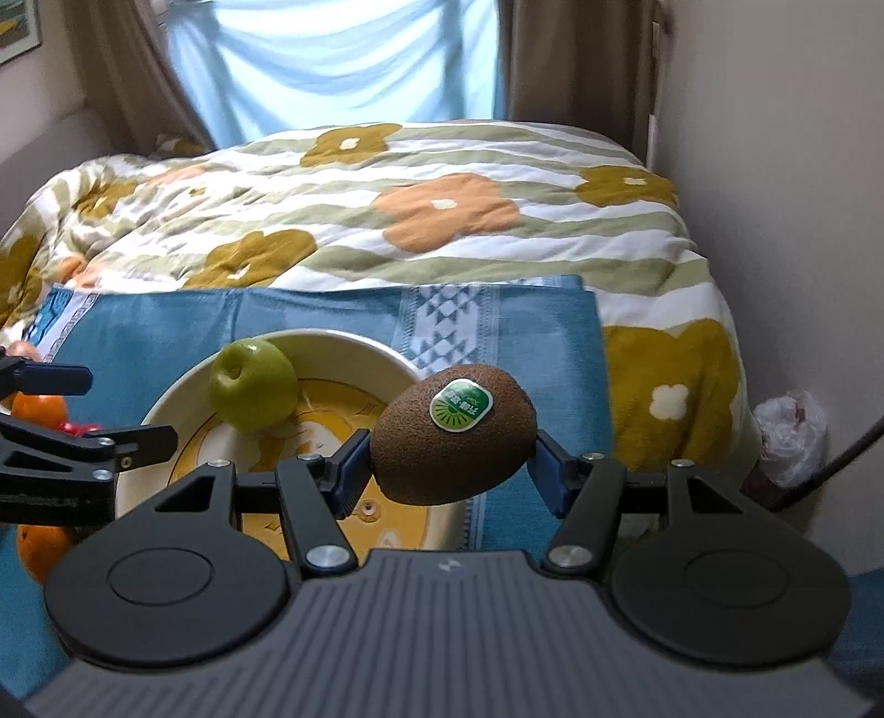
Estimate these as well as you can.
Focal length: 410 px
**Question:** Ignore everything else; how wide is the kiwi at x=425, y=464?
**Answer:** 5.6cm

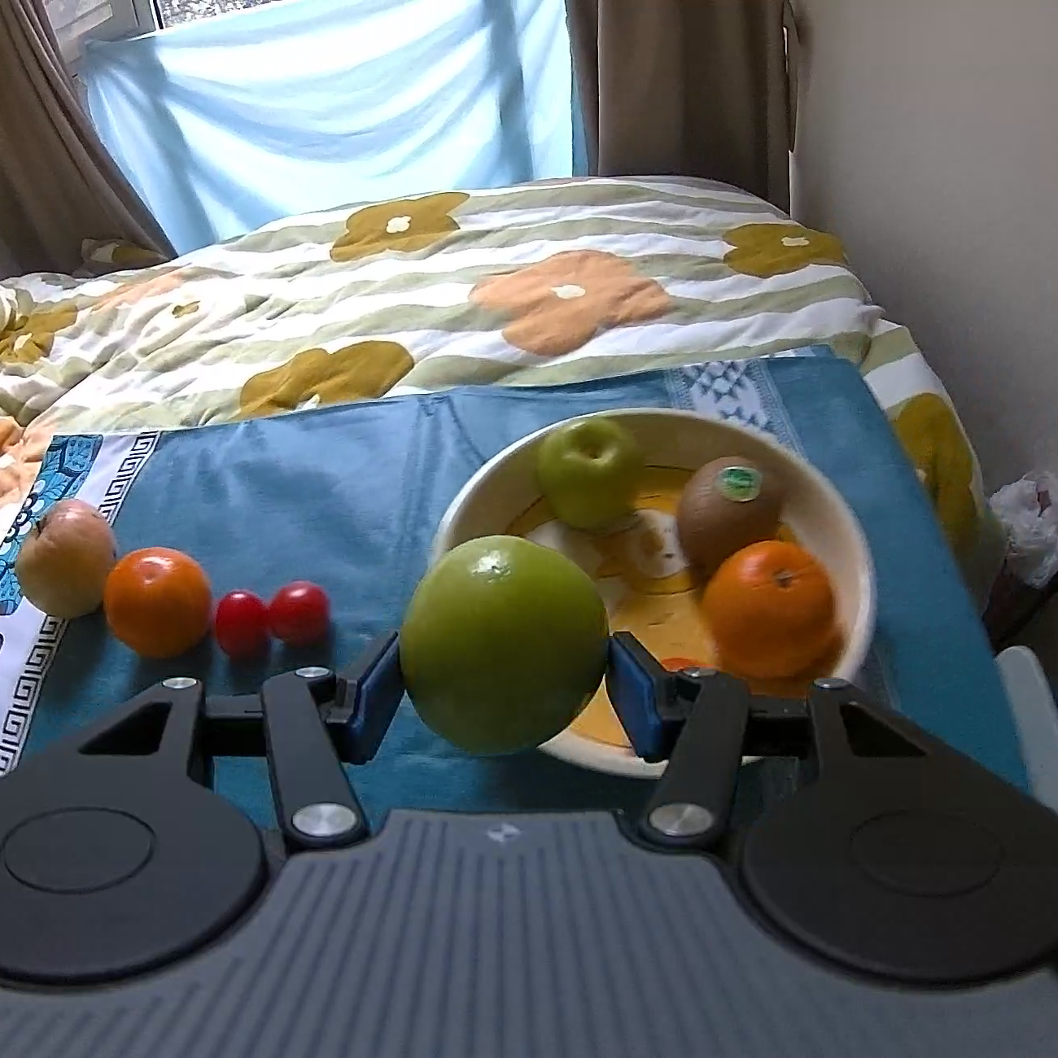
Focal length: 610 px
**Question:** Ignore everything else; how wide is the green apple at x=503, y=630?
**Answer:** 4.5cm

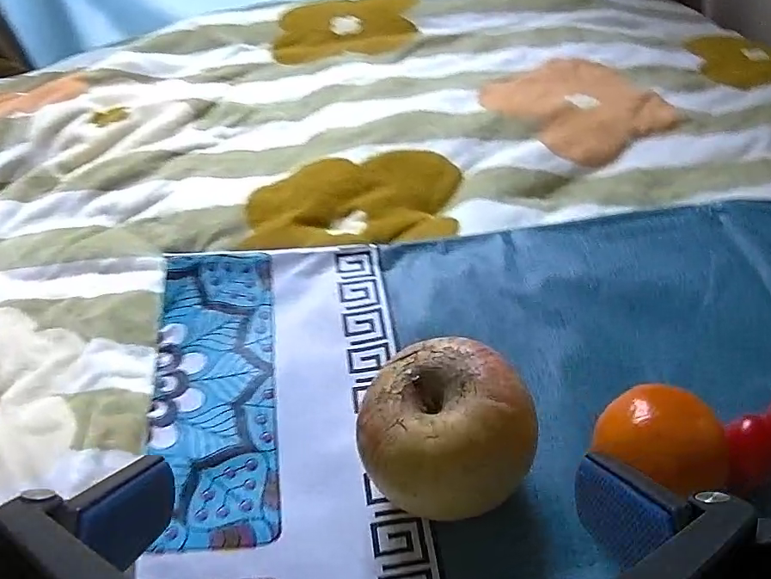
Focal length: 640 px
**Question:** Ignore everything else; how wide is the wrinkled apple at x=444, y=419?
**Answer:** 7.0cm

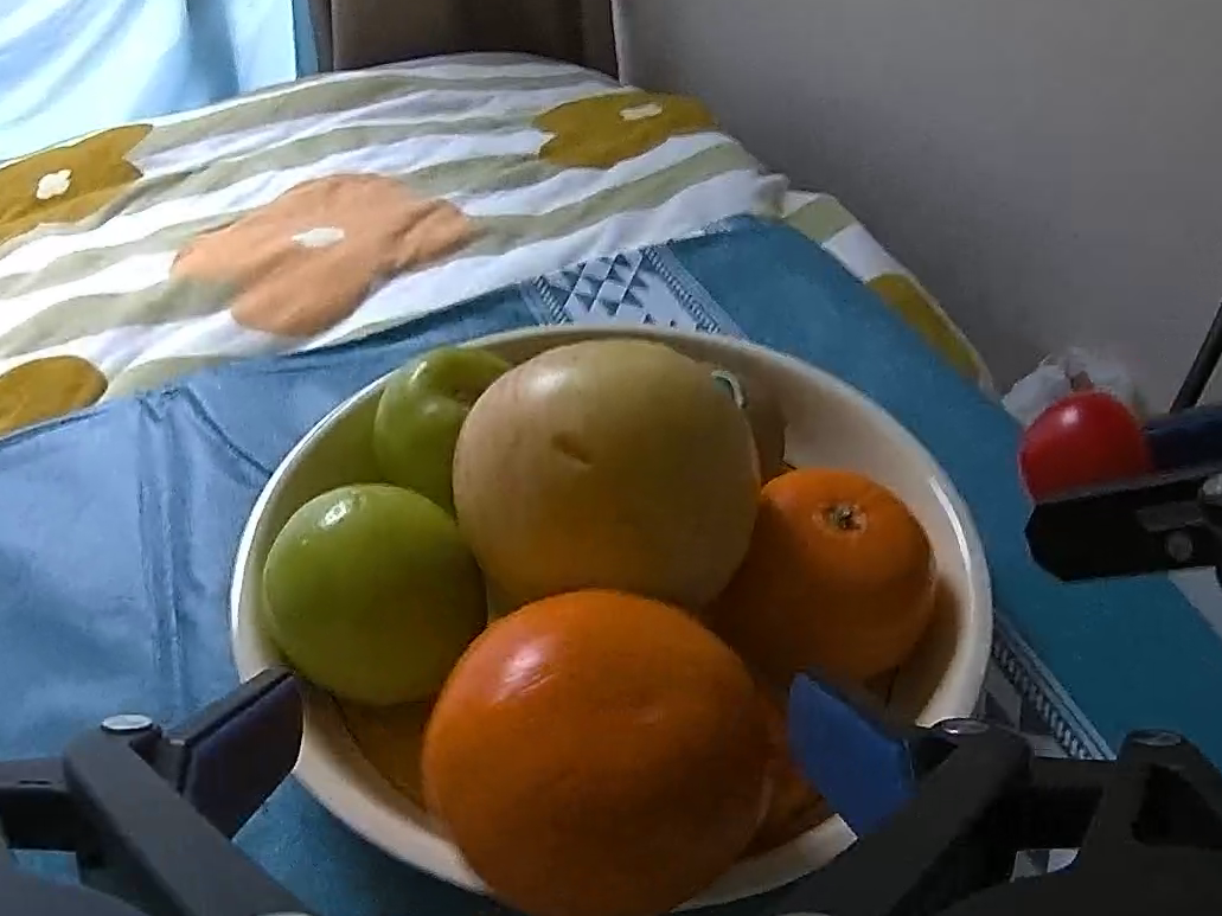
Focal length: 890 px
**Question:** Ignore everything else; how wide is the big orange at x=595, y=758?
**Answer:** 5.9cm

